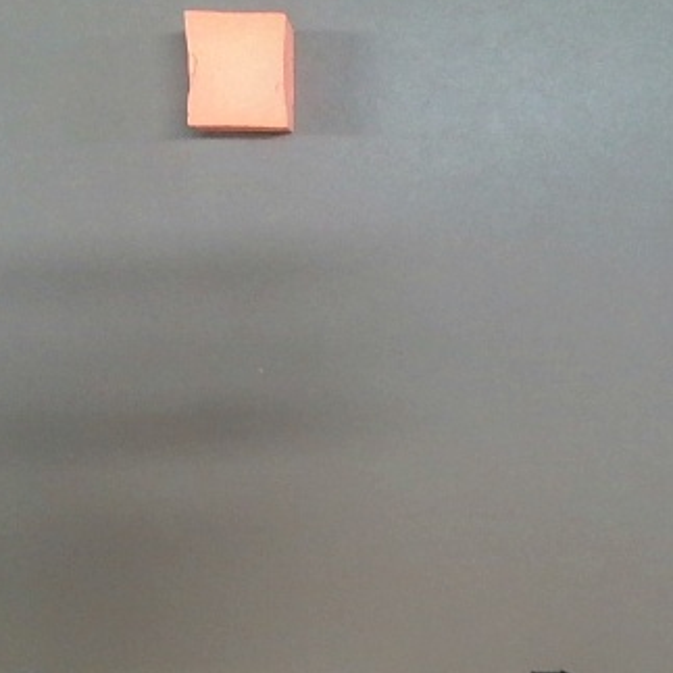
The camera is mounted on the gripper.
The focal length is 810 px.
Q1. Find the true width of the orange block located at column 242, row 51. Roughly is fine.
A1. 61 millimetres

